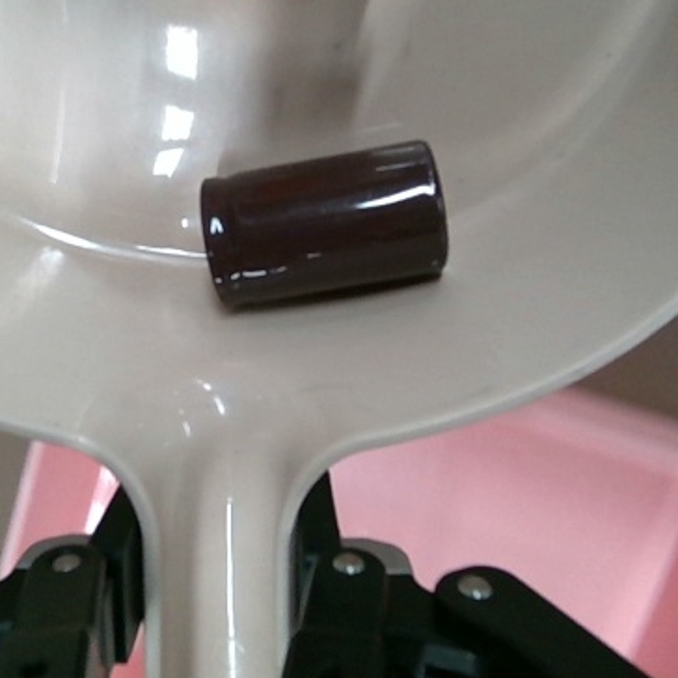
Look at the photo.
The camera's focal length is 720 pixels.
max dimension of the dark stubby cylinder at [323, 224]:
5.5 cm
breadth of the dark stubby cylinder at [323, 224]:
3.2 cm
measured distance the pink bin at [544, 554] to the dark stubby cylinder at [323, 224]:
30.2 cm
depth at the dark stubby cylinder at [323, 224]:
16.6 cm
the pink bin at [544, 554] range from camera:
38.1 cm
